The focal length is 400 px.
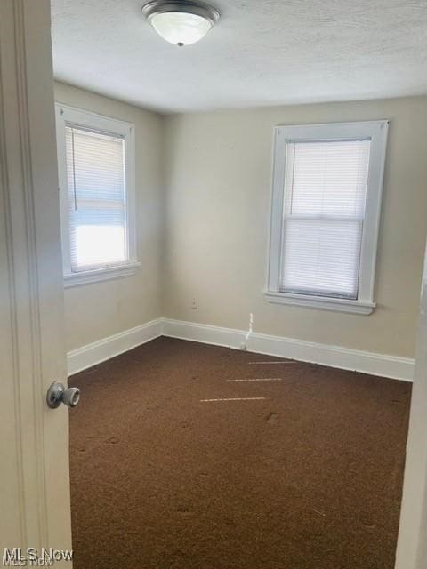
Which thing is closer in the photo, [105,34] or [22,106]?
[22,106]

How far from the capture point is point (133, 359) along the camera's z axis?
3.95 metres

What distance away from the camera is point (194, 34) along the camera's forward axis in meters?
2.02

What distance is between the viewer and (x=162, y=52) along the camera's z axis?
243 cm

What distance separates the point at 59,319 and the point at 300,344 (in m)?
3.26

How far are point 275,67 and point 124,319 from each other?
2.67 m

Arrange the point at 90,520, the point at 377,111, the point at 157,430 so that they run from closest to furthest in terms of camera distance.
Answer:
the point at 90,520 → the point at 157,430 → the point at 377,111

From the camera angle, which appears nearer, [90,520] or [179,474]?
[90,520]

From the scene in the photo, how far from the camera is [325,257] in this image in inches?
149

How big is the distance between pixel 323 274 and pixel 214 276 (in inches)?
45.3

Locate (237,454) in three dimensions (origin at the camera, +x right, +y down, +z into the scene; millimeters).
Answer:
(151, 1050, 2490)

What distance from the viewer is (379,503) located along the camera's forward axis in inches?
82.7

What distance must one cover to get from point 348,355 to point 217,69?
2.68 m

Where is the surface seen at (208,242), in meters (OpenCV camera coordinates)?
(-0.05, -0.45, 4.33)

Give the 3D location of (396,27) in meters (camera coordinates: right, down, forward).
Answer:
(0.91, -1.28, 2.01)

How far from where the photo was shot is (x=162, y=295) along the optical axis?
4.68m

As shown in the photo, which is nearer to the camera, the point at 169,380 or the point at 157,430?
the point at 157,430

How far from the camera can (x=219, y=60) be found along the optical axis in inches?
100

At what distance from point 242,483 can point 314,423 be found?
0.85 metres

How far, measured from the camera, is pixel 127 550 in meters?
1.77

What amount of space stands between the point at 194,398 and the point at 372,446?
1.32 m

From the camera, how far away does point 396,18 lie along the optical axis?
1912 mm

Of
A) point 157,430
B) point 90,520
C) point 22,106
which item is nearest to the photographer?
point 22,106
